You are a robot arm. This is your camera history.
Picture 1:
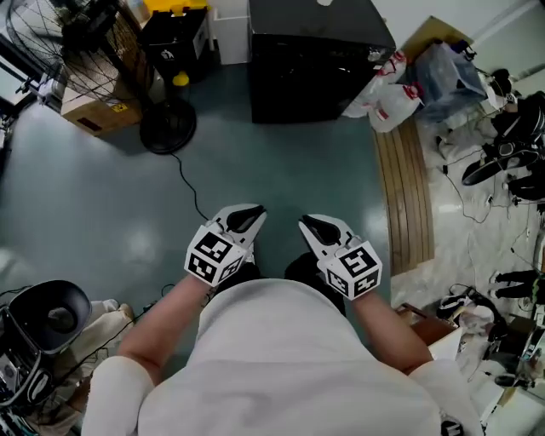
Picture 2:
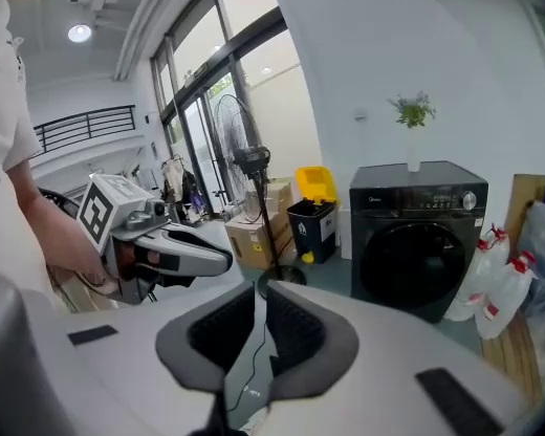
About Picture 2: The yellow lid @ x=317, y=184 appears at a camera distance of 1.45 m.
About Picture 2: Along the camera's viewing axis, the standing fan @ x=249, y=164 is 0.87 m out.
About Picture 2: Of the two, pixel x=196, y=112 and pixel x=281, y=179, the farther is pixel x=196, y=112.
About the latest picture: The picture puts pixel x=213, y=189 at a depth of 2.97 m.
